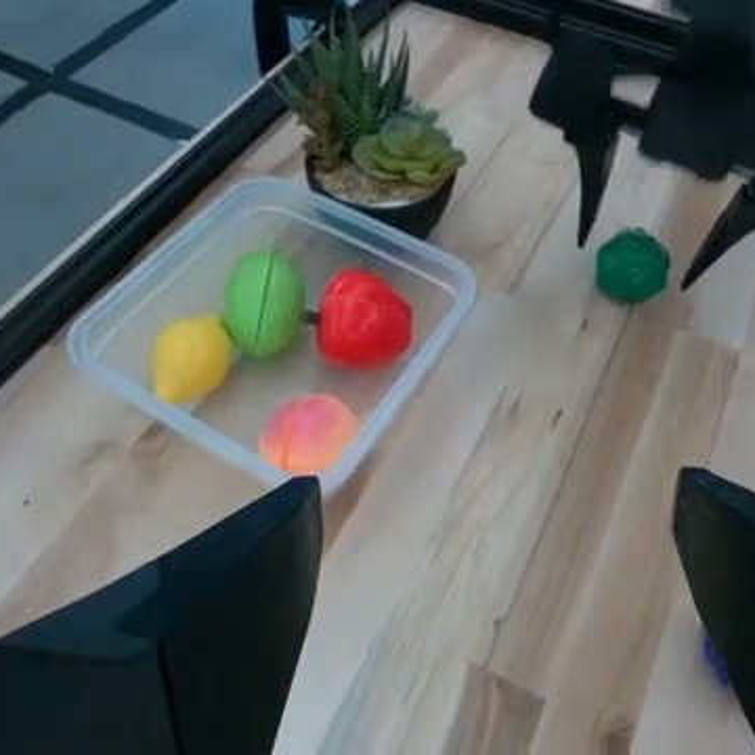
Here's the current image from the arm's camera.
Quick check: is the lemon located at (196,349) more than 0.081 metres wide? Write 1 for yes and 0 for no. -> 0
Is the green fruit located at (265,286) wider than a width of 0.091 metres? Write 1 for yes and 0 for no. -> 0
